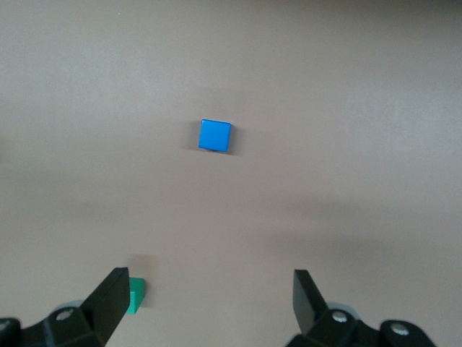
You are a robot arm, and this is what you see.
**How far are the tips of the gripper jaws from the blue block at (214, 139), in millimeters? Just the number.**
339

